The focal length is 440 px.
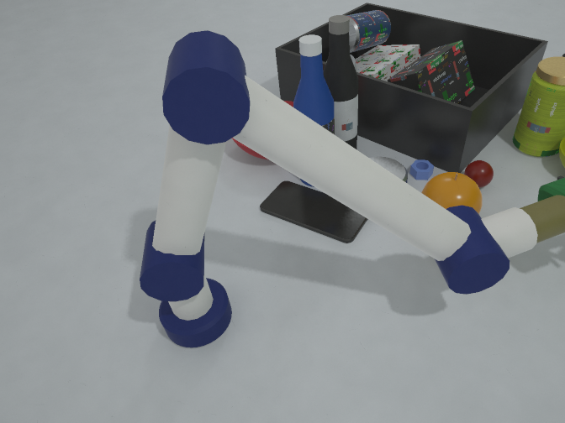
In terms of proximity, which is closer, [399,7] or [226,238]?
[226,238]

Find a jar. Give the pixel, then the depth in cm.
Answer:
(551, 105), 64.8 cm

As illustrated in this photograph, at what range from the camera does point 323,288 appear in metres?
0.564

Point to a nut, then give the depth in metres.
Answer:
[421, 169], 0.693 metres

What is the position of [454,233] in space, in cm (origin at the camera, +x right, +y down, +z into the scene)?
(16.4, 2.1, 40.7)

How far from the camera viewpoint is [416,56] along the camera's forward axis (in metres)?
0.877

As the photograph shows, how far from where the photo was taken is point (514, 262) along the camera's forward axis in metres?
0.562

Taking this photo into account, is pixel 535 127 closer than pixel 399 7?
Yes

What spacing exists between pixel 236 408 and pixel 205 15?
1.221 metres

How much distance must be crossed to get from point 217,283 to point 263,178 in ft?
0.822

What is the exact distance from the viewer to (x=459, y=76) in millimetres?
801

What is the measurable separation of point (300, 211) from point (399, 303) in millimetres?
207

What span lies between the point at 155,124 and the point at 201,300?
52.0cm

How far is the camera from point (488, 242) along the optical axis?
40.8 centimetres

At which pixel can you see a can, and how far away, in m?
[368, 29], 0.814 m

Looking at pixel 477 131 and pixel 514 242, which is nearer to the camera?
pixel 514 242

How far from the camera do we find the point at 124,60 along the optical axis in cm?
115.3

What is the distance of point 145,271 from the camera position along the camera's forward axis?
429mm

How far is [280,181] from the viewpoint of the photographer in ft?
2.402

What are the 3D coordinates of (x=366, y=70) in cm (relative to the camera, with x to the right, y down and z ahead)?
(16.0, -27.1, 82.7)
